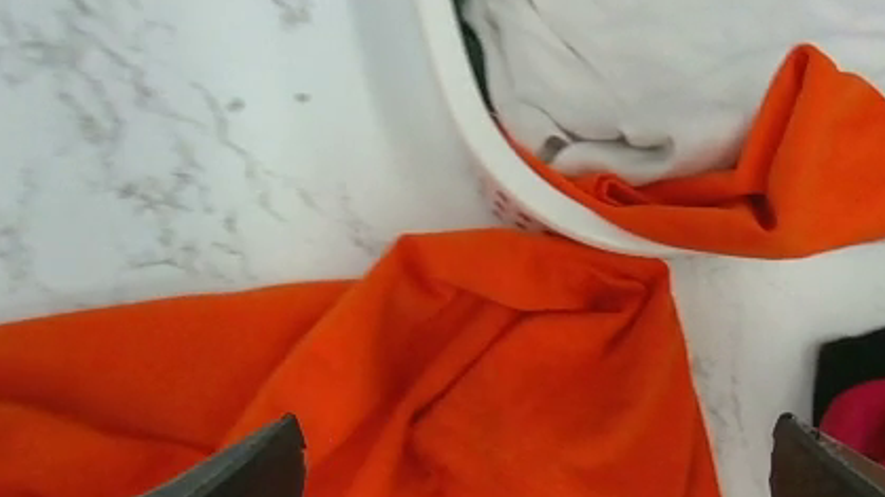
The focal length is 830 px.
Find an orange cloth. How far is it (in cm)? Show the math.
Position in the image: (837, 168)
Edges: (769, 89), (811, 255)
Span in pixels = √((811 - 769)² + (255 - 89)²) = 171 px
Physical span ≈ 5.4 cm
Depth = focal length · physical span / span in pixels = 830 · 5.4 / 171 = 26.2 cm
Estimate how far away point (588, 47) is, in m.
0.354
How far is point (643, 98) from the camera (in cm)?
34.0
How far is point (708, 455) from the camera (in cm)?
34.5
